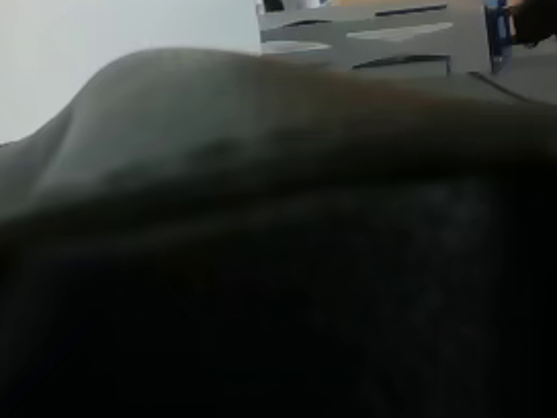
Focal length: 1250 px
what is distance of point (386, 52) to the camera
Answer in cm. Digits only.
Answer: 113.2
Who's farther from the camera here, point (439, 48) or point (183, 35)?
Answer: point (439, 48)
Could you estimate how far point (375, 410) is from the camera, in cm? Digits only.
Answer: 7.0
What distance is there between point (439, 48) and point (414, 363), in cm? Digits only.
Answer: 106.5
